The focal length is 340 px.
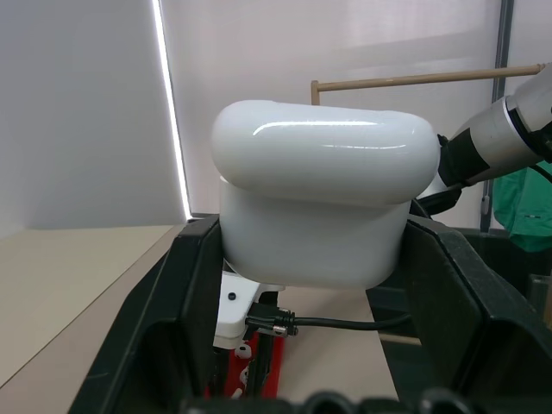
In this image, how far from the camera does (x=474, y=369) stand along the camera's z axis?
0.209 feet

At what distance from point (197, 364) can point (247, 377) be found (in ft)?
0.830

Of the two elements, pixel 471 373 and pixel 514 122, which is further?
pixel 514 122

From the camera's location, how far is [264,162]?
2.89 inches

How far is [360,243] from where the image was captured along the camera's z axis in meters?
0.087

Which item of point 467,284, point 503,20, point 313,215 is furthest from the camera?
point 503,20

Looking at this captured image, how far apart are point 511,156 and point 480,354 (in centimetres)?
28.0

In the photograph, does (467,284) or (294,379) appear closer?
(467,284)

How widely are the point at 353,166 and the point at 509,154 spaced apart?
0.277 m

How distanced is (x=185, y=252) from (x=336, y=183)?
0.037m

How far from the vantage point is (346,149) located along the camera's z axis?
0.236 ft

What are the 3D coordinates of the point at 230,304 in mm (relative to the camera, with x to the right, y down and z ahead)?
(-31, 64, 226)

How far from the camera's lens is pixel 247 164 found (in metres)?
0.074

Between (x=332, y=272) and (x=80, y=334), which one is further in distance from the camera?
(x=80, y=334)

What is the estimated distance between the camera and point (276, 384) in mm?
296

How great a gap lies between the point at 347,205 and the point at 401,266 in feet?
0.093

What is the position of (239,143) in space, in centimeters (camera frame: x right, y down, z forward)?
(-0.8, -1.4, 7.3)

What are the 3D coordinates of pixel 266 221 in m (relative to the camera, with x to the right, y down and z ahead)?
(-0.003, 0.003, 0.087)

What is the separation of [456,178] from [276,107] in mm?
292

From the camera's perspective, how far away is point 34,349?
1.257 feet

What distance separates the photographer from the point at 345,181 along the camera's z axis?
0.074m

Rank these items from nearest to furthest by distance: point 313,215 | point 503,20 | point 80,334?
point 313,215, point 80,334, point 503,20

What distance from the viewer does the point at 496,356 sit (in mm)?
61
